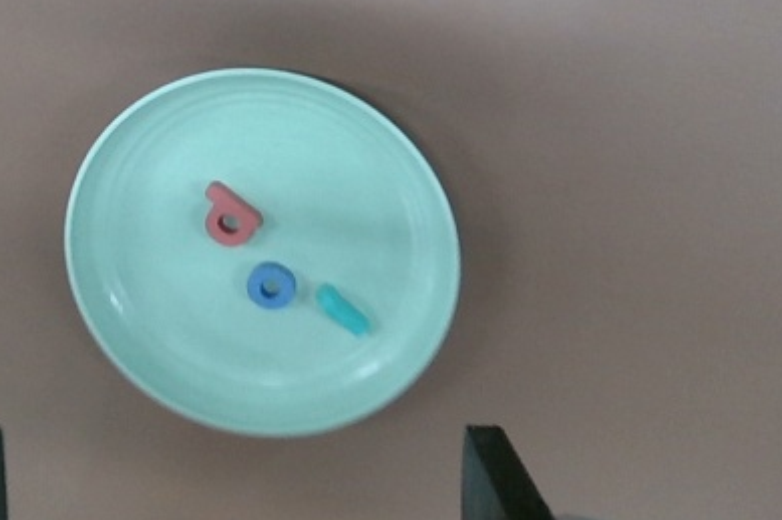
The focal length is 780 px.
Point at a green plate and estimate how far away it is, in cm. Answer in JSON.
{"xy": [352, 205], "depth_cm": 39.5}
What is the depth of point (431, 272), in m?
0.39
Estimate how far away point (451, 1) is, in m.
0.36
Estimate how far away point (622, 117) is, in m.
0.37
